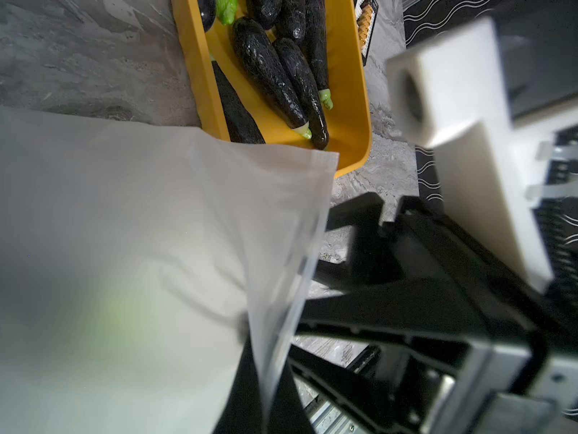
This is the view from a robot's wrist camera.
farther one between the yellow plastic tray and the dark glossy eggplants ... the yellow plastic tray
